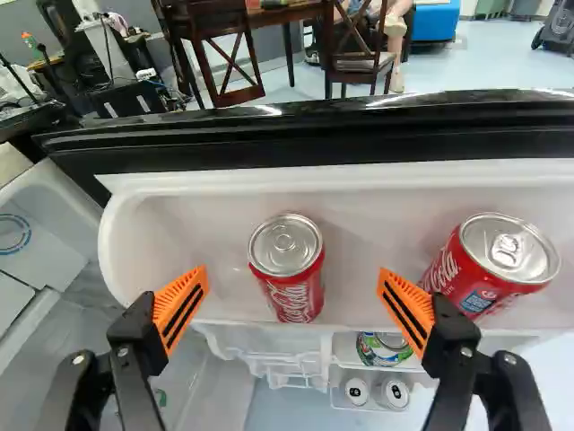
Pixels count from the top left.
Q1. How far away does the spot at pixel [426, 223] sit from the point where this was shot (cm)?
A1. 16 centimetres

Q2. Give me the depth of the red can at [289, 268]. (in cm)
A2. 14 centimetres

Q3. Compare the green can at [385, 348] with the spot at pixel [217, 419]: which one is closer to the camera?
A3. The green can at [385, 348]

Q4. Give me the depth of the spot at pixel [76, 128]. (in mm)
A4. 140 millimetres

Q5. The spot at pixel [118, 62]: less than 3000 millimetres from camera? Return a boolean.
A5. True

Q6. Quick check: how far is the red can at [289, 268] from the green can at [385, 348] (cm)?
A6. 21 centimetres

